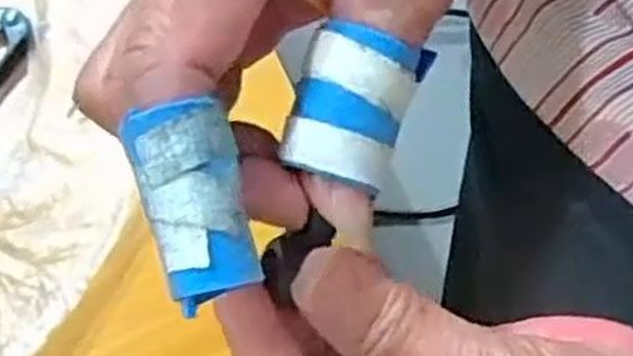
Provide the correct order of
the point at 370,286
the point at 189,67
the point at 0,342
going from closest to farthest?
the point at 189,67
the point at 370,286
the point at 0,342

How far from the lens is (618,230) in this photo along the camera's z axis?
0.885ft

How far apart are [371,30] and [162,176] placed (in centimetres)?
6.1

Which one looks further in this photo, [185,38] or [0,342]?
[0,342]

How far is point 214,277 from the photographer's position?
0.557ft

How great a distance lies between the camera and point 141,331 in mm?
311

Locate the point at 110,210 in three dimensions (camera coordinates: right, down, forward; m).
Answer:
(-0.070, 0.011, 0.313)

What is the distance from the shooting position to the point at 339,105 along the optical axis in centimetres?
20.0

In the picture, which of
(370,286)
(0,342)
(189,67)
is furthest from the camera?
(0,342)

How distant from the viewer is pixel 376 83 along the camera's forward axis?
201 millimetres

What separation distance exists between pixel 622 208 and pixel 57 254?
189mm

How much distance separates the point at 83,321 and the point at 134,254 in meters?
0.028

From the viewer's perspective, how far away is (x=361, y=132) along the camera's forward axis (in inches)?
7.92

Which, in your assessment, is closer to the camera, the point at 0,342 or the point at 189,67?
the point at 189,67

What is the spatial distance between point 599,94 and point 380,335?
12.7 centimetres

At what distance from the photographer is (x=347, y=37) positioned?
0.663ft

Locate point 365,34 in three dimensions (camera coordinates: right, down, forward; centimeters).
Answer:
(1.1, -3.2, 20.1)

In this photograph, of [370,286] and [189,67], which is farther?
[370,286]

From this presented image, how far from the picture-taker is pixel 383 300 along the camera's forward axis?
0.206 metres

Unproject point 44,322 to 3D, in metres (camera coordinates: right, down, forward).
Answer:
(-0.090, 0.048, 0.305)

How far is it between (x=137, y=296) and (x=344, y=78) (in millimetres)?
145

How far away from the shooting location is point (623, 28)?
291mm

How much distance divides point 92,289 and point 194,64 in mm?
157
